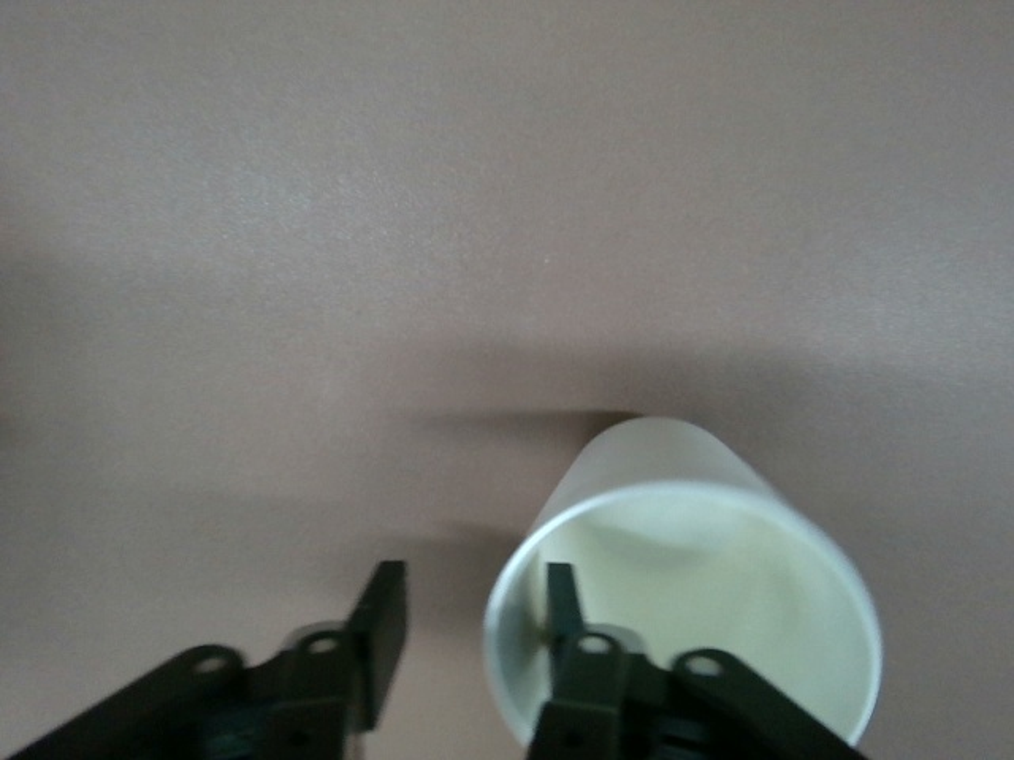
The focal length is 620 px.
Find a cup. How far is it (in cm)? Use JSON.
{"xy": [688, 553], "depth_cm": 19.0}
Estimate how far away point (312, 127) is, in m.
0.19
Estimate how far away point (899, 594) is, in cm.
21.2
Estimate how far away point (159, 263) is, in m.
0.20
